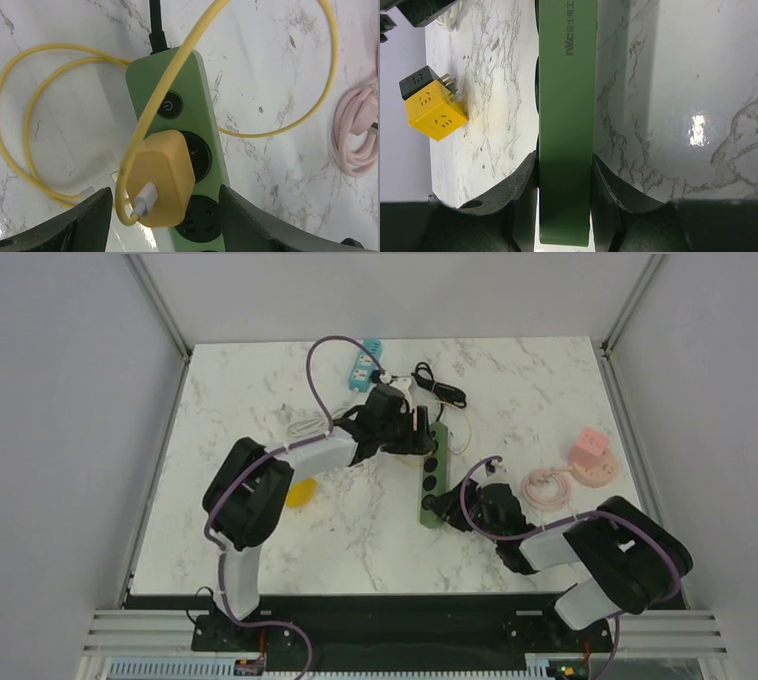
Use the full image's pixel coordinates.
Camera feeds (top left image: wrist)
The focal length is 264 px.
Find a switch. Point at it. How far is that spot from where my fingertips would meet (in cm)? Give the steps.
Where the fingertips would meet: at (164, 194), depth ≈ 14.9 cm
Switch: at (169, 106), depth ≈ 15.9 cm
Ahead = object depth − fingertip depth = 15.9 − 14.9 = 1.0 cm
Right of the fingertips ≈ 0.3 cm
Down from the fingertips ≈ -5.2 cm
Total distance = √(ahead² + right² + down²) = √(1.0² + 0.3² + (-5.2)²) = 5.3 cm
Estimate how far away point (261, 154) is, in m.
0.258
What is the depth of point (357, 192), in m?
0.337
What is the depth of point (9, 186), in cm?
16.6
